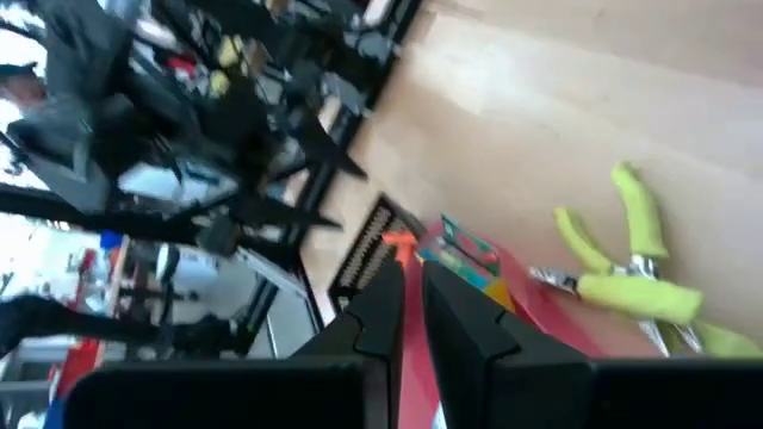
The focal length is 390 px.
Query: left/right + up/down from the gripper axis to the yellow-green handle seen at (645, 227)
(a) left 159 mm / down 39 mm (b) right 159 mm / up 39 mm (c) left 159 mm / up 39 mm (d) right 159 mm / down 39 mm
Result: d
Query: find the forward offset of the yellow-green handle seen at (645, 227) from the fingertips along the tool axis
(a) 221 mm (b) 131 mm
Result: b
